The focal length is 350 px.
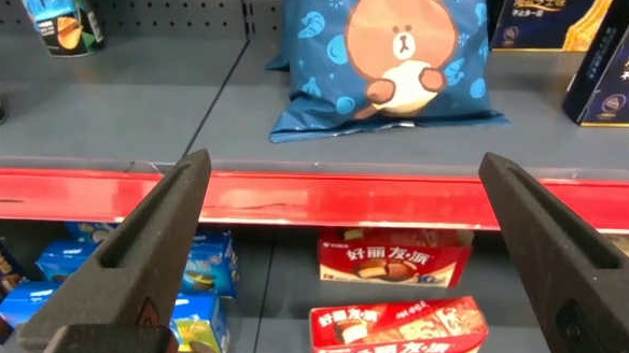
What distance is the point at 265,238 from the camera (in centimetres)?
71.4

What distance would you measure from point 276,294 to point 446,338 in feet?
0.98

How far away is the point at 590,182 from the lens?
0.845ft

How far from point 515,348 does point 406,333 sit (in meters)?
0.20

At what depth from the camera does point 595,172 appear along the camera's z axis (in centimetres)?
25.8

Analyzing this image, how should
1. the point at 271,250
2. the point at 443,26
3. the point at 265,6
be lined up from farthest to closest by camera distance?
the point at 271,250, the point at 265,6, the point at 443,26

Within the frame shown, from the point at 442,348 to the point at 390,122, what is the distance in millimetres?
347

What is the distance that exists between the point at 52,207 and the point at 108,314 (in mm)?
281

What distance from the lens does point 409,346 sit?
0.47m

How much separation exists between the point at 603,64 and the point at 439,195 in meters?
0.18

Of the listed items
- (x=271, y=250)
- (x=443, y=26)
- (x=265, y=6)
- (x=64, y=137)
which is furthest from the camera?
(x=271, y=250)

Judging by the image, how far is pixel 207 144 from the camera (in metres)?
0.29

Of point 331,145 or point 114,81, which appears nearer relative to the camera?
point 331,145

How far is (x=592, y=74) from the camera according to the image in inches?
11.40

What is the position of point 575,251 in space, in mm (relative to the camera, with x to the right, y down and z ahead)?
(61, 18, 80)

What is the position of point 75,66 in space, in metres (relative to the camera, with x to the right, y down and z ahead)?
(-0.284, -0.132, 0.420)

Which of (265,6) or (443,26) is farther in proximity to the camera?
(265,6)

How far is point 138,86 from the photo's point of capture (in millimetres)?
375

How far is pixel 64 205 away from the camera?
0.29m

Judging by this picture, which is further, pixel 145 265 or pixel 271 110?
pixel 271 110

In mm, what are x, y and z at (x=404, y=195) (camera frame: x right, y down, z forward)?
(68, 14, 265)

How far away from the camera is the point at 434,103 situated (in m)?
0.27

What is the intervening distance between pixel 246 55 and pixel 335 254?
0.36 metres
